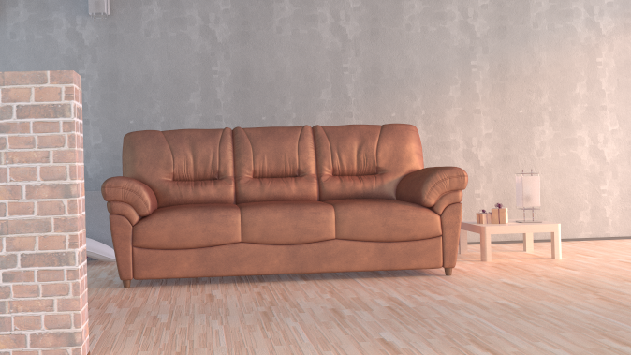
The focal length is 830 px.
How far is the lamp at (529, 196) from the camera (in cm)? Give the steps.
Edges: (532, 172), (532, 221)
Physical span: about 34.1 cm
Span in the image = 221 - 172 = 49 px
Depth = focal length * physical span / span in the image = 830 * 34.1 / 49 = 577.6 cm
